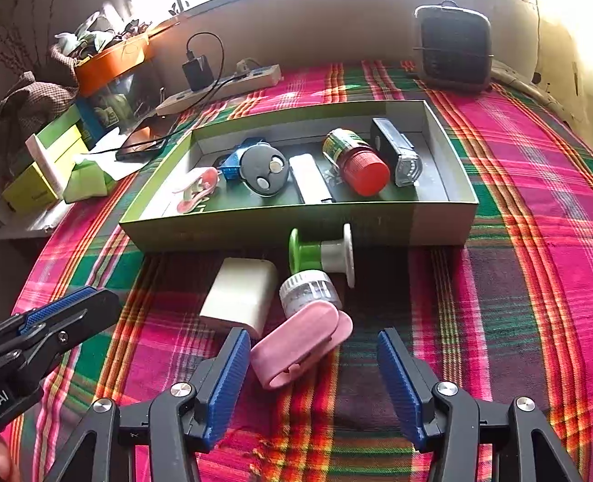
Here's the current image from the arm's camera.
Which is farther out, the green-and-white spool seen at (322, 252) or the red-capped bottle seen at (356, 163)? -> The red-capped bottle.
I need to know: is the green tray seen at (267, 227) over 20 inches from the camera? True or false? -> False.
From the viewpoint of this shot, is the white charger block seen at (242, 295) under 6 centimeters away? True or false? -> False.
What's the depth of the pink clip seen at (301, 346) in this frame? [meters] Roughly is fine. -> Around 0.11 meters.
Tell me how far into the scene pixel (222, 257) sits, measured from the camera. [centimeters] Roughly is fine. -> Around 19 centimeters.
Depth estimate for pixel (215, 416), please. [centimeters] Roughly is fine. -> Around 7 centimeters.
